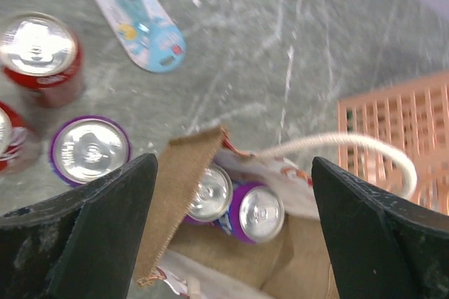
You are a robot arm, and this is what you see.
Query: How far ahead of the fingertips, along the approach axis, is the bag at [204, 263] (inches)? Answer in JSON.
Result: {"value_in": 0.8}
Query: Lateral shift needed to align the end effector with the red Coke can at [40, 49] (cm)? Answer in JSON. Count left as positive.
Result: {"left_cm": 16.0}
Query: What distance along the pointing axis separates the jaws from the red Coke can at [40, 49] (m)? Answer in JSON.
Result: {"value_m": 0.110}
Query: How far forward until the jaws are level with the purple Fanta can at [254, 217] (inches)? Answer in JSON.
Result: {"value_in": 1.4}
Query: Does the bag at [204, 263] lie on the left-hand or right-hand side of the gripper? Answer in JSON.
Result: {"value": "left"}
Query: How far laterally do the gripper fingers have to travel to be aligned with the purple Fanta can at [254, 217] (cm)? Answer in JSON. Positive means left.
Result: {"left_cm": -1.7}
